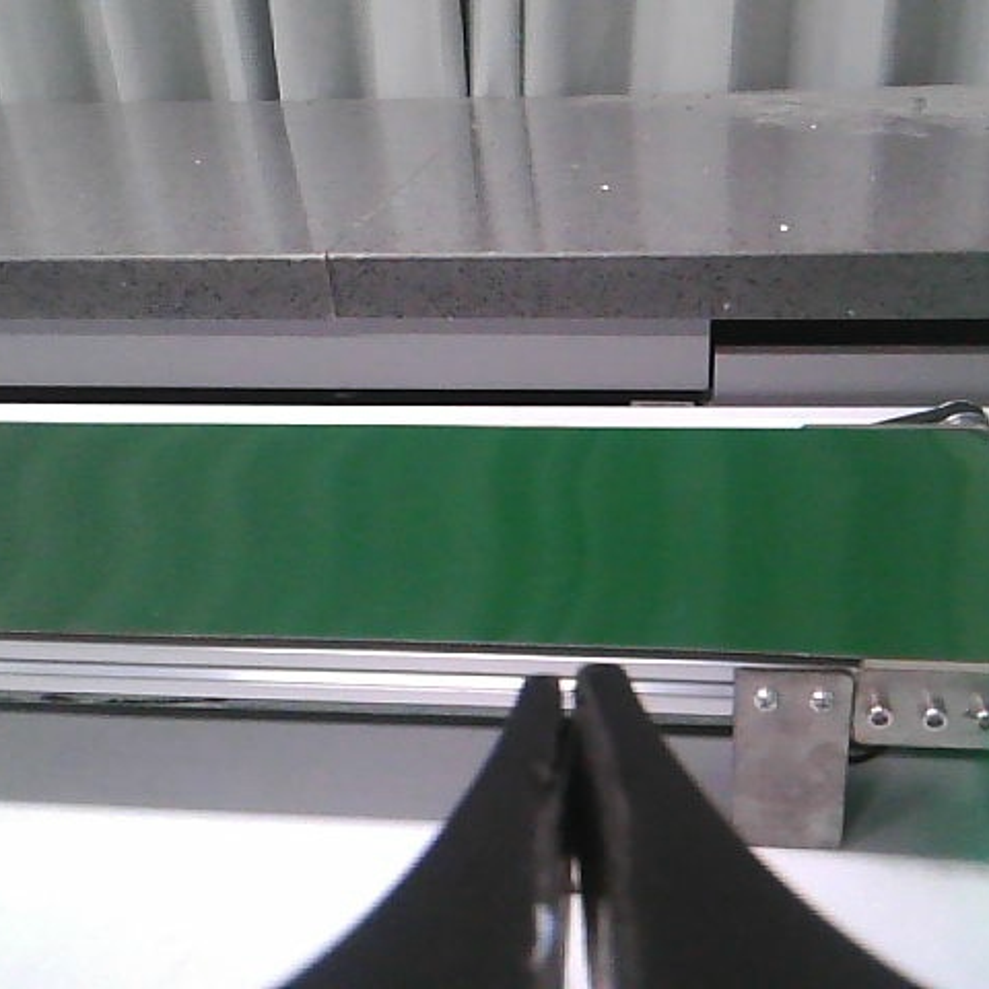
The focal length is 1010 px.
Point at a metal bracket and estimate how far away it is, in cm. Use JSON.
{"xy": [792, 711], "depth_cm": 29.7}
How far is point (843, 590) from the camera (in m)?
0.323
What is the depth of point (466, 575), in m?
0.339
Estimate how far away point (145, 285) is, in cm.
60.8
